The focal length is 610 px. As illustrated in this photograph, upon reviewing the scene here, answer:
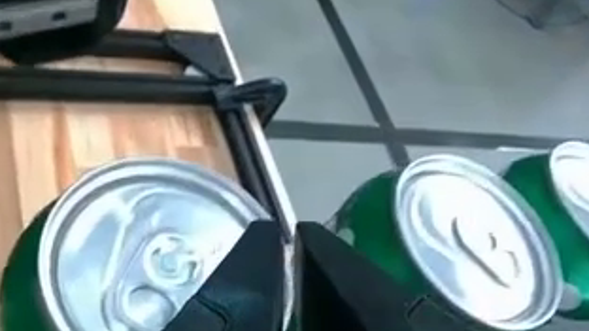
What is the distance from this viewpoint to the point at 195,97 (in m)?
0.55

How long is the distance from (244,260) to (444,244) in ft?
0.30

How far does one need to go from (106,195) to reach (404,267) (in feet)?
0.26

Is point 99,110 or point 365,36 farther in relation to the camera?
point 365,36

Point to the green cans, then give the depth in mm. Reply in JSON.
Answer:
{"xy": [136, 282], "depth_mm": 121}

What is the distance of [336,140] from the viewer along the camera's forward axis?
1905 millimetres

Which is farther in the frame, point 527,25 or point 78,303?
point 527,25

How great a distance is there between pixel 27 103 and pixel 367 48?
190.7 centimetres

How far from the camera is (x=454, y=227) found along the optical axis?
0.17m

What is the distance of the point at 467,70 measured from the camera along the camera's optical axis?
2.48 m

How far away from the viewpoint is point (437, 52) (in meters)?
2.48

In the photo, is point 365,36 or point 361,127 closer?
point 361,127

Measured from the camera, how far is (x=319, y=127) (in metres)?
1.91

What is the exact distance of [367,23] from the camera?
2385 millimetres

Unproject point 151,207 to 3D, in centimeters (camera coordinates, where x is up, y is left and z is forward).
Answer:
(-0.9, 3.1, 13.3)

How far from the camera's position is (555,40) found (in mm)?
2987

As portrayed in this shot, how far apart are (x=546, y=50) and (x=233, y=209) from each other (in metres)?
3.03

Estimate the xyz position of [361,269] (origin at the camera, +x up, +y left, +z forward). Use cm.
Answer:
(-1.4, -0.9, 8.6)
